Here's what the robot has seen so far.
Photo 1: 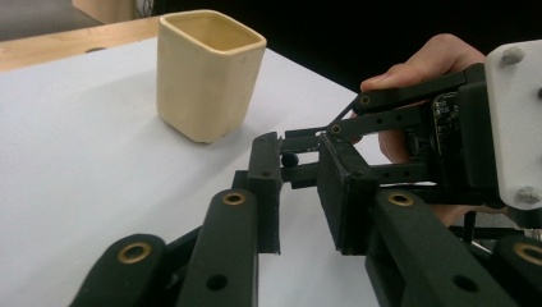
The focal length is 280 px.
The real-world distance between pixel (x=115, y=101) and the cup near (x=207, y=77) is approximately 14.1 centimetres.
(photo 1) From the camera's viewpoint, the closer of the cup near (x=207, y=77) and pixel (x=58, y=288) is pixel (x=58, y=288).
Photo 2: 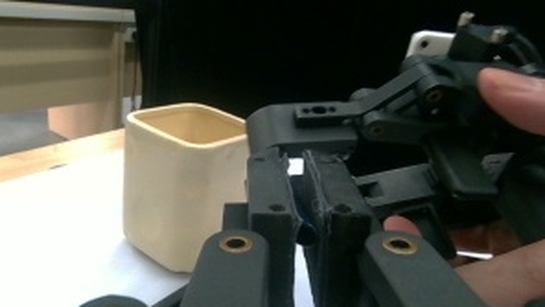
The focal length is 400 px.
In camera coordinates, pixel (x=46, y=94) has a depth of 159.9 centimetres.
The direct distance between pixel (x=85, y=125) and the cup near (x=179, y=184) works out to 189.3 centimetres.
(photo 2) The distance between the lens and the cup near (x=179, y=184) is 26.9 centimetres.
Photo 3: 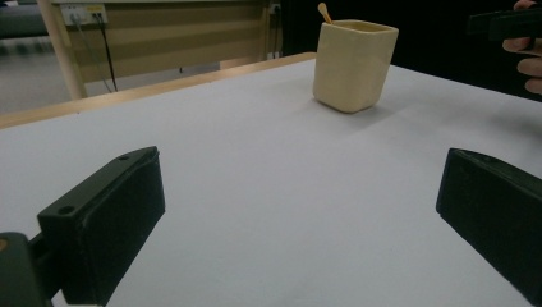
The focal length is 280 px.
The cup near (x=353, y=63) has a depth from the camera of 35.5 centimetres.
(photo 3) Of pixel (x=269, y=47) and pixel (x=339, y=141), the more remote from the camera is pixel (x=269, y=47).
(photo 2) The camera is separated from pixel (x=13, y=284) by 26.2 centimetres.
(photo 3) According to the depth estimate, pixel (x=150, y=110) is 37.5 centimetres from the camera.
